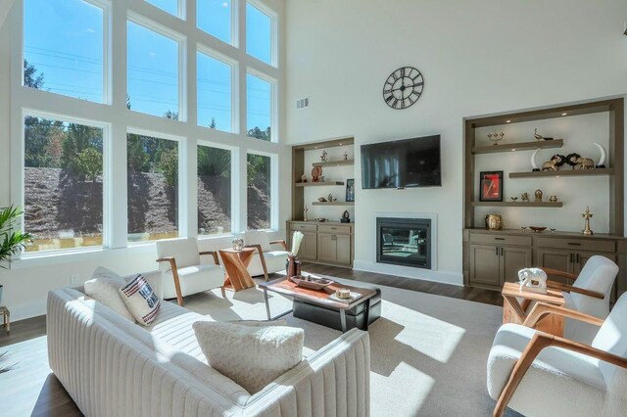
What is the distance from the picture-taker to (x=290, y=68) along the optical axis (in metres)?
7.21

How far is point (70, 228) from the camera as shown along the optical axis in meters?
4.11

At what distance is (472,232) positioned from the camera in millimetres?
4957

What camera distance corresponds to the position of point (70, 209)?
4.11 m

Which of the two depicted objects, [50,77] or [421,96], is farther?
[421,96]

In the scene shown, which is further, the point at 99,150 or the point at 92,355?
the point at 99,150

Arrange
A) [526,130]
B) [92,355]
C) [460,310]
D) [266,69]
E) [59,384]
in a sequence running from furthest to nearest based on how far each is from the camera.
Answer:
1. [266,69]
2. [526,130]
3. [460,310]
4. [59,384]
5. [92,355]

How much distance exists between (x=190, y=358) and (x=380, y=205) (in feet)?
16.5

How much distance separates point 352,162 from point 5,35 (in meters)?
5.38

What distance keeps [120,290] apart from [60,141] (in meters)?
2.87

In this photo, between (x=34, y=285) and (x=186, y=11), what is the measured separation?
188 inches

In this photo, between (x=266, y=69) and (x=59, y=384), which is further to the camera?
(x=266, y=69)

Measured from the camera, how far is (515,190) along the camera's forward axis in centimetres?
496

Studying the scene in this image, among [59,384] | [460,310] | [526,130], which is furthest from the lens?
[526,130]

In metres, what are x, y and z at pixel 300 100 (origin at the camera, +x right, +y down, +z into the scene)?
(-0.30, -2.48, 7.02)

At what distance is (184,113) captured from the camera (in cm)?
534

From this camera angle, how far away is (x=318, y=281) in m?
3.42

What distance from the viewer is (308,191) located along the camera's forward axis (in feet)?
24.6

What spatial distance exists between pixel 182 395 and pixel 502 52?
228 inches

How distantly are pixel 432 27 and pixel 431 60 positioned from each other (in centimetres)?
54

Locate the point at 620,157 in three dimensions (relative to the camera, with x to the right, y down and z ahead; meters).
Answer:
(4.07, -0.68, 4.07)

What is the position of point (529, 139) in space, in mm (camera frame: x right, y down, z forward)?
(3415, -1092, 4855)

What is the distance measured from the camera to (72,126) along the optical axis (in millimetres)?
4113
